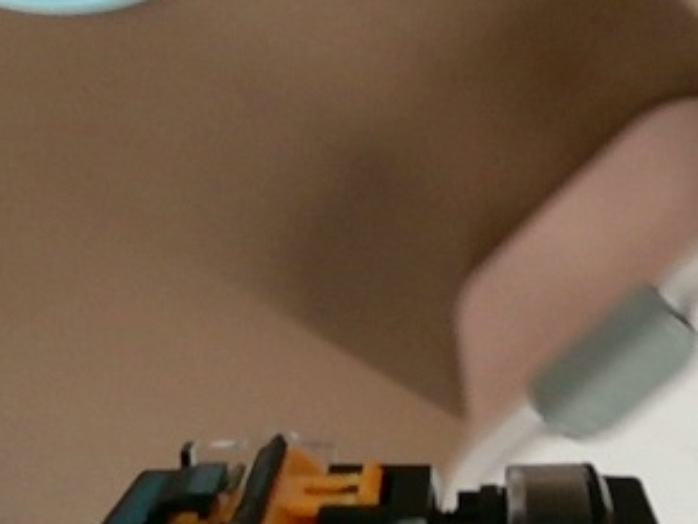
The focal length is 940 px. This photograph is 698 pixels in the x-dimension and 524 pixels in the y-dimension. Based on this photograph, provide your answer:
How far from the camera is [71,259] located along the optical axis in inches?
19.03

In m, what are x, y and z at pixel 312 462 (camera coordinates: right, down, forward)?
(-0.005, 0.031, 0.148)

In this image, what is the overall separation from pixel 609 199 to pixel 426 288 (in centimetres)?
12.2

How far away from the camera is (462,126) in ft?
1.48

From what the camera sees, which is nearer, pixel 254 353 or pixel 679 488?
pixel 679 488

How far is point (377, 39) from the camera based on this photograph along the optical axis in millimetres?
422

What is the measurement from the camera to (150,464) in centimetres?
56.9

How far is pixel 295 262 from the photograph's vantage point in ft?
1.61

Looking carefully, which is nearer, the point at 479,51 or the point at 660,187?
the point at 660,187

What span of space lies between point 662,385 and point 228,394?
27.5 centimetres

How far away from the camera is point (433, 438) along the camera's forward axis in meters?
0.57

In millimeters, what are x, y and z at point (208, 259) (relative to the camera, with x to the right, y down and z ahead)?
(-70, -2, 488)

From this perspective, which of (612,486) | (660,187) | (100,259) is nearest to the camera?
(612,486)

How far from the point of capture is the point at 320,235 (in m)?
0.48

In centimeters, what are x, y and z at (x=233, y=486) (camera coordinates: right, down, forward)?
(-1.7, 3.3, 14.5)

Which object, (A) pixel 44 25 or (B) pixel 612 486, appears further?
(A) pixel 44 25

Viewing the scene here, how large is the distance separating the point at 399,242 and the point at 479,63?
10.6cm

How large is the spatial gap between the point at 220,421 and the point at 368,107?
214mm

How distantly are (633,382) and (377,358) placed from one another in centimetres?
21.7

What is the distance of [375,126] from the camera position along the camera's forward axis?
44.8 centimetres

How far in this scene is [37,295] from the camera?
1.624 feet

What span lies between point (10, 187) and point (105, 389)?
0.434 feet

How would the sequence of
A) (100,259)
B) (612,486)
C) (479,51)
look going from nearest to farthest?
(612,486) < (479,51) < (100,259)
